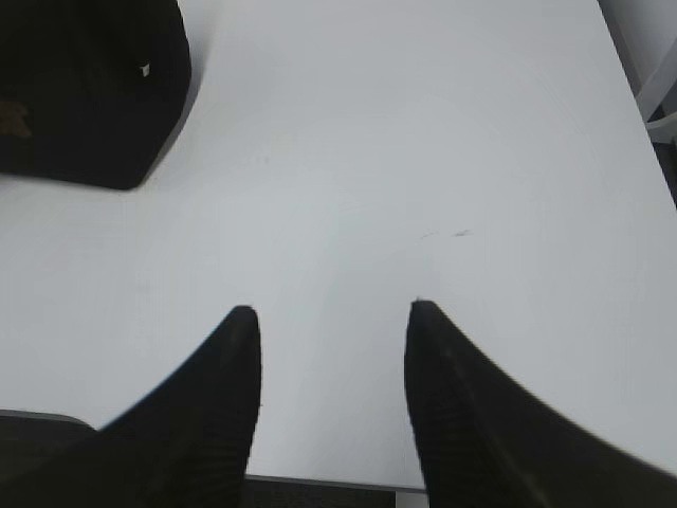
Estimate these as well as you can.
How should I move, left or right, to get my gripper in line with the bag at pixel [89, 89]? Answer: left
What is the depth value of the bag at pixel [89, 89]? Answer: roughly 329 millimetres
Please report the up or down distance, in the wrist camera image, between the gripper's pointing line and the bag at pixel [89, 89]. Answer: 20 millimetres up
